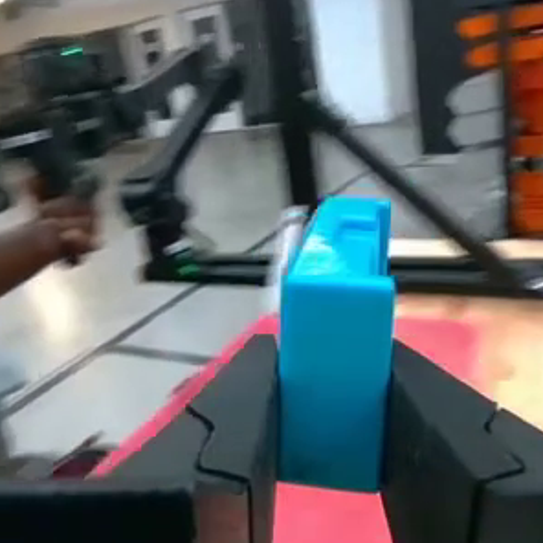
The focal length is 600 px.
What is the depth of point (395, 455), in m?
0.083
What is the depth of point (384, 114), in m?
4.745
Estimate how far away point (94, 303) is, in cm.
328.1
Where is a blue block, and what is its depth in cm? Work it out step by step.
Location: (336, 331)
Edges: (277, 338), (391, 346)
Span in pixels = sqrt((391 - 277)^2 + (346 - 338)^2) = 114 px
Physical span: about 1.6 cm
Depth = focal length * physical span / span in pixels = 600 * 1.6 / 114 = 8.4 cm
